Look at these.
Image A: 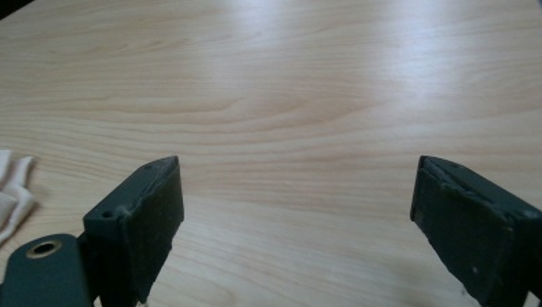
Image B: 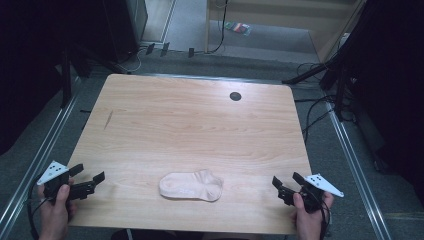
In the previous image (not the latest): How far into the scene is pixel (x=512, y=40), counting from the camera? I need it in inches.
7.7
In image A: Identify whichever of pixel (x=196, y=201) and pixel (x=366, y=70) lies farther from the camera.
pixel (x=366, y=70)
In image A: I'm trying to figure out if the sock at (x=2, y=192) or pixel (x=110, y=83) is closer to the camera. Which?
sock at (x=2, y=192)
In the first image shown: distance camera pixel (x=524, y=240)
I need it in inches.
2.4
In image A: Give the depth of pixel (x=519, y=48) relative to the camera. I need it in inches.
7.4
